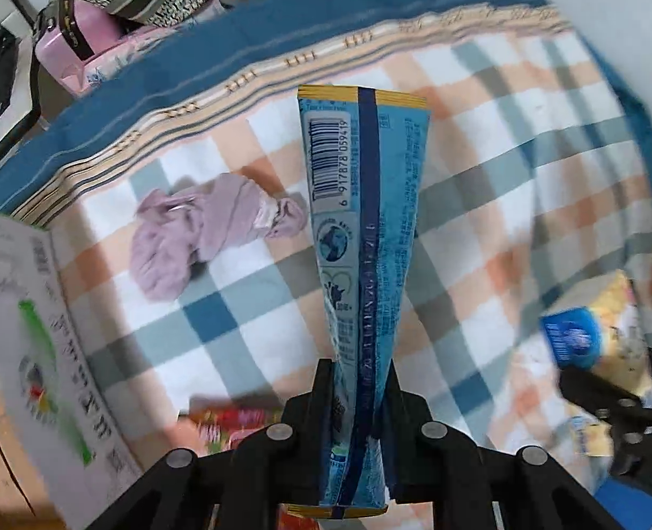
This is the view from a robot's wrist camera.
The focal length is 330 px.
<question>Guess how far the checked blanket at (538, 142) is from the lens. A rough figure will do. Say it as you would aloud.</question>
<answer>Twenty centimetres.</answer>
<question>am i right that the crumpled pink cloth at (200, 234) is further from camera than the long blue pack at (366, 250)
Reply YES or NO.</question>
<answer>YES.</answer>
<question>Which is closer to the camera if you compare the spot at pixel (169, 94) and the spot at pixel (261, 456)?</question>
<answer>The spot at pixel (261, 456).</answer>
<question>Guess how far the spot at pixel (361, 186) is from the lens. A rough figure will do. Say it as you would aloud.</question>
<answer>Nine centimetres.</answer>
<question>What's the range from the camera to the spot at pixel (350, 338)? A rough figure will do. Say it as you would aloud.</question>
<answer>Nine centimetres.</answer>
<question>What distance is the spot at pixel (512, 101) from the camera at? A rough figure will do. Say it as you would aloud.</question>
<answer>Twenty centimetres.</answer>
